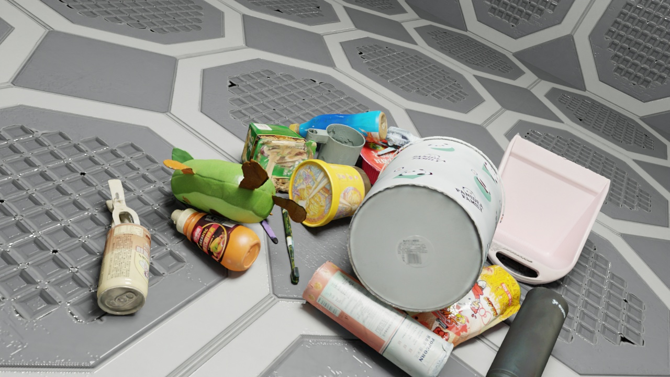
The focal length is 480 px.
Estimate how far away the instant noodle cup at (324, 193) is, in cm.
87.8
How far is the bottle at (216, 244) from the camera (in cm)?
73.1
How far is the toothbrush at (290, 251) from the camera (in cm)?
80.8
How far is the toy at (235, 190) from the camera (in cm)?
74.6
